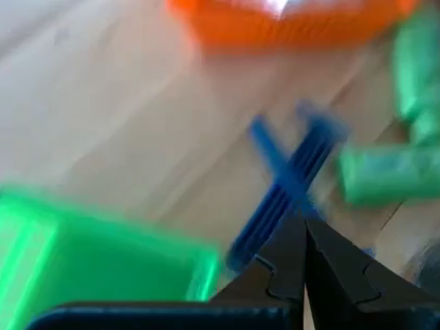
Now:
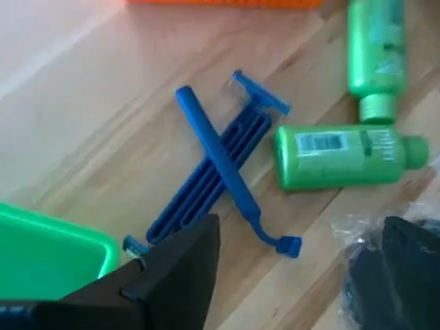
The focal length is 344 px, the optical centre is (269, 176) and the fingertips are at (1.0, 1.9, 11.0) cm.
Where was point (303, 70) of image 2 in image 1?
[356, 98]
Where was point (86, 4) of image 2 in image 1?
[169, 57]
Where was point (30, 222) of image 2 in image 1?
[133, 239]
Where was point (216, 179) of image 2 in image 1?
[286, 199]
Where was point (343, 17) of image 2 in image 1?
[389, 48]
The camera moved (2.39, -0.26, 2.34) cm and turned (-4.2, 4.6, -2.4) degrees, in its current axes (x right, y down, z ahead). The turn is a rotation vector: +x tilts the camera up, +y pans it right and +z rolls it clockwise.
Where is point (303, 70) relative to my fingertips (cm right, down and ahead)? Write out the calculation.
In image 1: (356, 98)
Lens distortion: small
Corrected for the turn = (356, 98) rotated by (4.2, -4.6, 2.4) degrees = (332, 76)
Parallax in x = 332 - 303 = 29 px
Pixels from centre = 332 - 269 = 63 px
Depth = (focal length · move right - pixels from centre · move ahead) / parallax = (344 · 2.39 - 63 · 2.34) / 29 = (822.16 - 147.42) / 29 = 674.74 / 29 = 23.3 cm
Right of the camera = (x - centre x) · depth / focal length = (303 - 269) · 23.3 / 344 = 2.3 cm
Down from the camera = (y - centre y) · depth / focal length = (70 - 176) · 23.3 / 344 = -7.2 cm
Offset = (right, down, depth) - fingertips = (2.3, -7.2, 23.3) - (1.0, 1.9, 11.0) = (1.3, -9.1, 12.3) cm
Is that point where the fingertips would close? no
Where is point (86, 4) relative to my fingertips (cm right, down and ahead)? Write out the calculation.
In image 1: (169, 57)
Lens distortion: small
Corrected for the turn = (169, 57) rotated by (4.2, -4.6, 2.4) degrees = (141, 19)
Parallax in x = 141 - 86 = 55 px
Pixels from centre = 141 - 269 = -128 px
Depth = (focal length · move right - pixels from centre · move ahead) / parallax = (344 · 2.39 - (-128) · 2.34) / 55 = (822.16 - (-299.52)) / 55 = 1121.68 / 55 = 20.4 cm
Right of the camera ≈ -11.0 cm
Down from the camera ≈ -10.3 cm
Offset = (right, down, depth) - fingertips = (-11.0, -10.3, 20.4) - (1.0, 1.9, 11.0) = (-12.0, -12.2, 9.4) cm
Is that point where the fingertips would close? no
